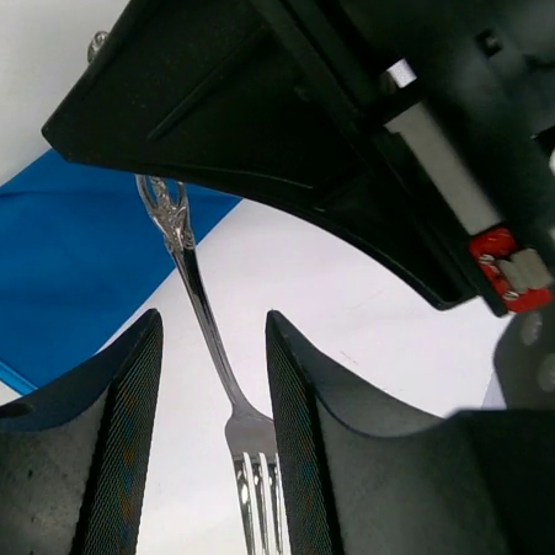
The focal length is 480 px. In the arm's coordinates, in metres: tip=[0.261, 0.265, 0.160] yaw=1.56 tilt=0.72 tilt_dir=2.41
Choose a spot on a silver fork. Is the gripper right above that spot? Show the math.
Silver fork: pixel (170, 219)
Where the gripper would land: (91, 218)
Gap right in the image ≈ -0.003 m
Gap up in the image ≈ 0.026 m
Image right, in the arm's axes = (cos(yaw), sin(yaw)) = (cos(1.56), sin(1.56)) = (0.011, 1.000)
Image up, in the arm's axes = (-sin(yaw), cos(yaw)) = (-1.000, 0.011)
Move = gap right · image right + gap up · image up = -0.003 · (0.011, 1.000) + 0.026 · (-1.000, 0.011) = (-0.026, -0.003) m
Target = tip + move = (0.261, 0.265) + (-0.026, -0.003) = (0.235, 0.262) m
Distance to move = √((-0.026)² + (-0.003)²) = 0.026 m
Lined up (within 0.02 m)? 0.026 ≥ 0.02, so no
